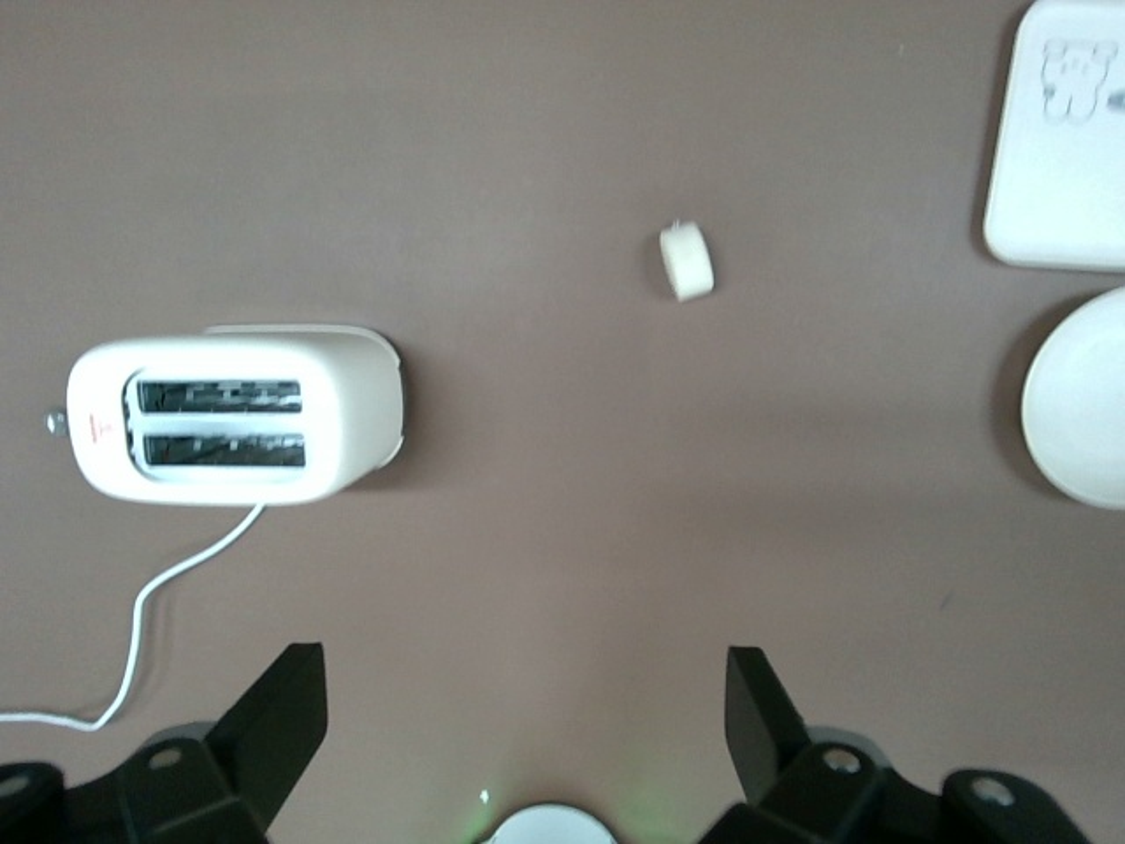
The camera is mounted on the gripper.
Input: I'm about to grab the bun near (688, 261). How wide is it (centimetres)? Round it.
Output: around 4cm
Input: From where this photo was taken, how far away is the bun near (688, 261) (centimetres)? Round it.
Output: around 59cm
Input: Actual length of the bun near (688, 261), please. Use centimetres. Round it.
Output: around 7cm
